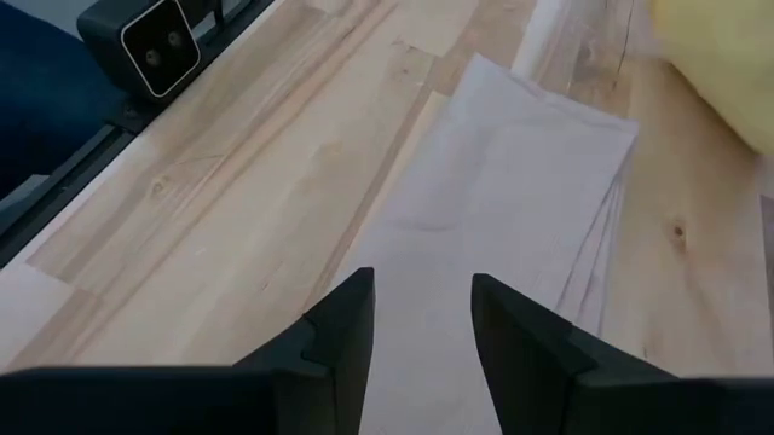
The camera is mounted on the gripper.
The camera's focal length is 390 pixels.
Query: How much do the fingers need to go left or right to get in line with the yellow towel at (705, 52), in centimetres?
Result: My estimate is 19.4 centimetres to the right.
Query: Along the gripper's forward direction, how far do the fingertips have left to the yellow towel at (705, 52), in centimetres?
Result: Roughly 17.5 centimetres.
